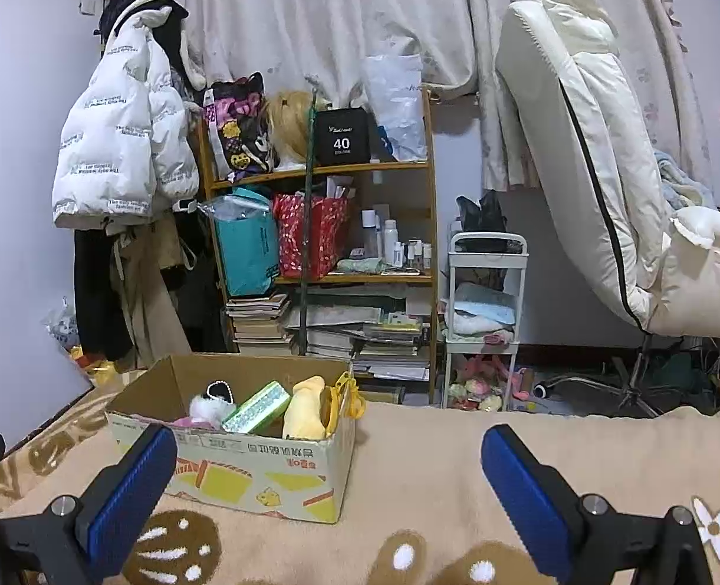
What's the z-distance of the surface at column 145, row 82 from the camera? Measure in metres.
0.820 m, roughly.
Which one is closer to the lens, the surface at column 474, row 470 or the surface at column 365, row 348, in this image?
The surface at column 474, row 470, I think.
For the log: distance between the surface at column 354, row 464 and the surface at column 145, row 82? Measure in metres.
My estimate is 1.132 m.
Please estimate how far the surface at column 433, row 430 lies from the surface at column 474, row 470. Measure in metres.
Just about 0.089 m.
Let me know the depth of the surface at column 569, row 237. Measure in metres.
It's 0.770 m away.
